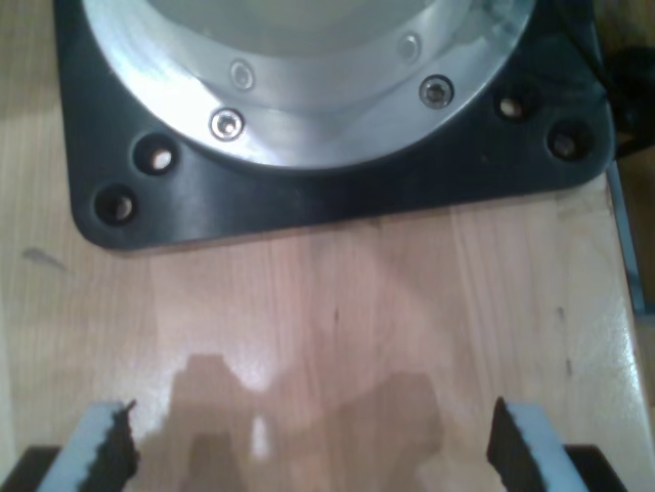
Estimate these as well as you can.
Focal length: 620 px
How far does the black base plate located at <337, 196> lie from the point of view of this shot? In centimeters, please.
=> 16.9 cm
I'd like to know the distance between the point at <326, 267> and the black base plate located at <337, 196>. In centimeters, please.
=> 2.0 cm
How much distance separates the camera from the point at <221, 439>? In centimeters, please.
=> 16.9 cm
